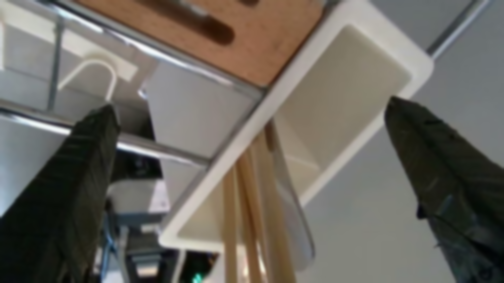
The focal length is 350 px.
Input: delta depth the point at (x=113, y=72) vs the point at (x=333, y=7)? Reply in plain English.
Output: 55.9 centimeters farther.
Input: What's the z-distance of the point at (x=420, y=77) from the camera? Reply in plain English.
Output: Depth: 19.7 centimeters.
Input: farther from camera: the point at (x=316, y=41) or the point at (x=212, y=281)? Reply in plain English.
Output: It's the point at (x=212, y=281).
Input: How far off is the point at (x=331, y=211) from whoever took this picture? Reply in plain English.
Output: The camera is 75.0 centimeters from the point at (x=331, y=211).
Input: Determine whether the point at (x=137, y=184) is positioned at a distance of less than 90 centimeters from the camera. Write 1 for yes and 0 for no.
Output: 1
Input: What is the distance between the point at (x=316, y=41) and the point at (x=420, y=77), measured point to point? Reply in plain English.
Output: That's roughly 7.0 centimeters.
